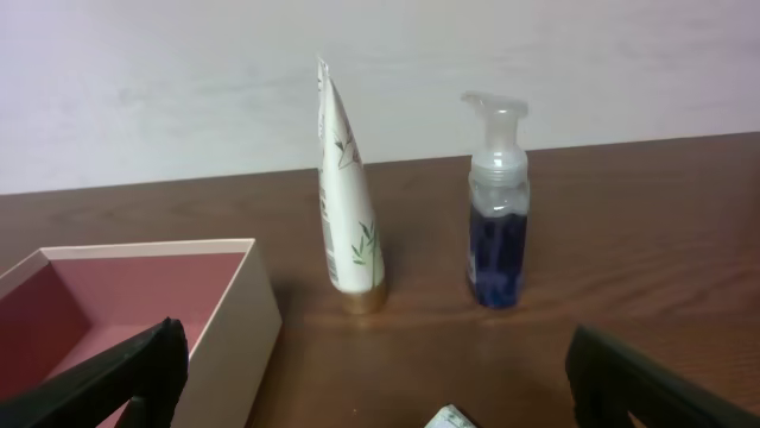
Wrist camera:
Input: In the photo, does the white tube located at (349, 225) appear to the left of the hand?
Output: yes
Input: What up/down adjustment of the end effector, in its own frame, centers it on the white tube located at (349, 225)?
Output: 6.1 cm down
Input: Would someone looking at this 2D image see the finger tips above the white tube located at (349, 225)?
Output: no
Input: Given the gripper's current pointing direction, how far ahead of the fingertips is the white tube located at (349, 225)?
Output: 19.3 cm
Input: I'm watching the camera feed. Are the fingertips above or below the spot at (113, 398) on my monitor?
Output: above
